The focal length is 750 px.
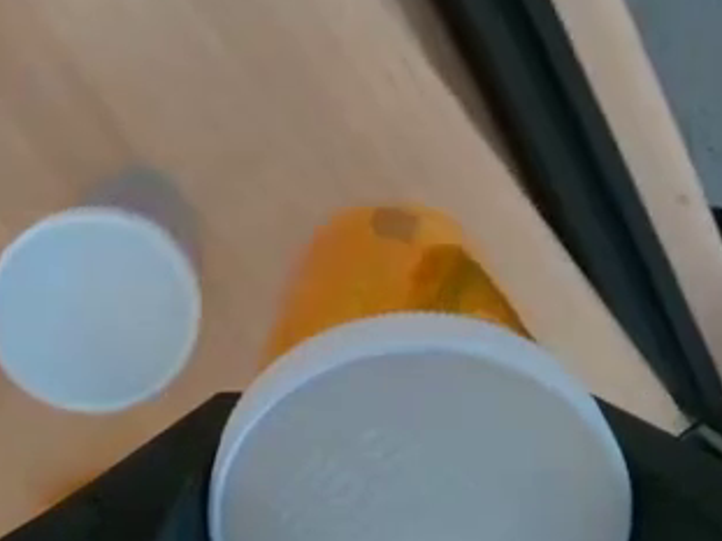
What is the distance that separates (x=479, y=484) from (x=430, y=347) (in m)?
0.016

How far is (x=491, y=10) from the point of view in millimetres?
181

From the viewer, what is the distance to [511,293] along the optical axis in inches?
6.76

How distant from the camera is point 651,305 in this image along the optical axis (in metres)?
0.208

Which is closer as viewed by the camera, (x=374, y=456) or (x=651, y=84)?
(x=374, y=456)

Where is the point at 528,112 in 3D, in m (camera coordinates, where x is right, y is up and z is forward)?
(0.041, 0.038, 0.188)

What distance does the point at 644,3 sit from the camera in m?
1.040

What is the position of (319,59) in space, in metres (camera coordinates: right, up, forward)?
(-0.008, 0.042, 0.150)

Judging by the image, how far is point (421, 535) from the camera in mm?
80

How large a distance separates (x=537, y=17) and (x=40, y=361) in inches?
5.52

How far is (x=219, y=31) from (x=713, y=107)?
110.6 cm

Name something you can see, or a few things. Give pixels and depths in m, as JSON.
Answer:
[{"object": "large orange bottle", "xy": [388, 374], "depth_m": 0.076}]

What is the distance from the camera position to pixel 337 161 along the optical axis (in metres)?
0.156

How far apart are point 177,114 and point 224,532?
0.092 metres

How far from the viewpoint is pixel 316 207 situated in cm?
15.8

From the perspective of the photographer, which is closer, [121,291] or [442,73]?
[121,291]

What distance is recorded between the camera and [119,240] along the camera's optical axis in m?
0.092

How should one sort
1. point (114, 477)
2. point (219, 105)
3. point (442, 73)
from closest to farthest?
1. point (114, 477)
2. point (219, 105)
3. point (442, 73)
